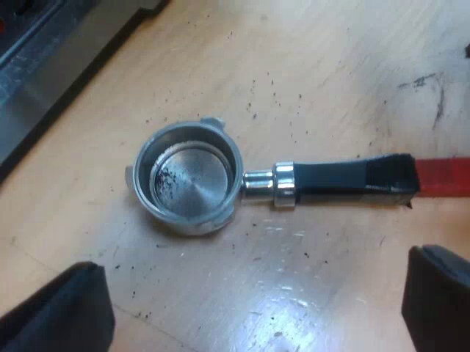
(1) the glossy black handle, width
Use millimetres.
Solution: 24
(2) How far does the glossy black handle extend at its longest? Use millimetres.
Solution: 70
